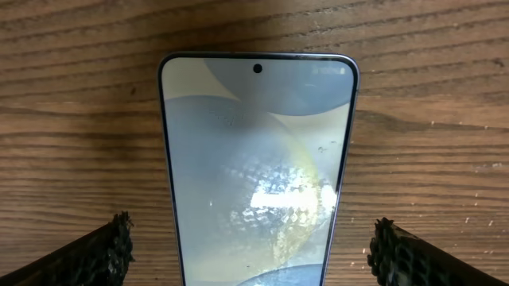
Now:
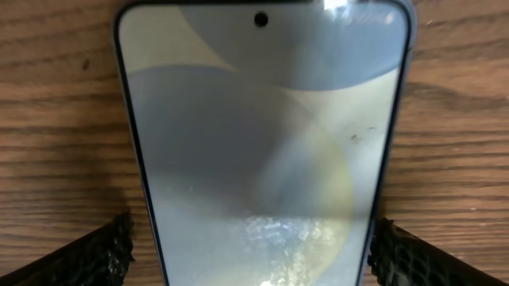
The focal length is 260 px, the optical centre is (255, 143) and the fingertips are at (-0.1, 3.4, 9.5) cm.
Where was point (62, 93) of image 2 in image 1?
[114, 110]
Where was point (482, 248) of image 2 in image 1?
[421, 234]
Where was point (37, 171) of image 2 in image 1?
[89, 165]
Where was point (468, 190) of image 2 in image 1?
[408, 189]
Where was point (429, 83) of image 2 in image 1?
[375, 111]
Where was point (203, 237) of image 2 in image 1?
[211, 219]
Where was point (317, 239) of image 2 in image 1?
[295, 222]
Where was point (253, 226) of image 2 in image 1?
[248, 210]
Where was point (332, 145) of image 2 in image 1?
[305, 153]
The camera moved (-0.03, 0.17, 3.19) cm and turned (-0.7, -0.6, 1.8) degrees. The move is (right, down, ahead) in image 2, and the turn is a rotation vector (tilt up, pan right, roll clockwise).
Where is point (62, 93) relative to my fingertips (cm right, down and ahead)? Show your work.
Match in image 1: (114, 110)
Lens distortion: small
With the camera's turn undone = (114, 110) rotated by (0.7, 0.6, -1.8) degrees = (116, 111)
Shift in x = 116 - 62 = 54 px
Pixels from centre = 116 - 255 = -139 px
Depth = (focal length × move right - pixels from centre × move ahead) / shift = (260 × (-0.03) - (-139) × 3.19) / 54 = (-7.8 - (-443.41)) / 54 = 435.61 / 54 = 8.1 cm
Right of the camera = (x - centre x) × depth / focal length = (62 - 255) × 8.1 / 260 = -6.0 cm
Down from the camera = (y - centre y) × depth / focal length = (93 - 143) × 8.1 / 260 = -1.6 cm
Offset = (right, down, depth) - fingertips = (-6.0, -1.6, 8.1) - (-0.1, 3.4, 9.5) = (-5.9, -5.0, -1.4) cm
Between the fingers? no
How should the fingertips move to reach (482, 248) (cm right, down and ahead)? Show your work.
Match in image 1: (421, 234)
Lens distortion: small
With the camera's turn undone = (421, 234) rotated by (0.7, 0.6, -1.8) degrees = (427, 226)
Shift in x = 427 - 482 = -55 px
Pixels from centre = 427 - 255 = 172 px
Depth = (focal length × move right - pixels from centre × move ahead) / shift = (260 × (-0.03) - 172 × 3.19) / (-55) = (-7.8 - 548.68) / (-55) = -556.48 / (-55) = 10.1 cm
Right of the camera ≈ 9.0 cm
Down from the camera ≈ 4.1 cm
Offset = (right, down, depth) - fingertips = (9.0, 4.1, 10.1) - (-0.1, 3.4, 9.5) = (9.1, 0.7, 0.6) cm
Between the fingers? no
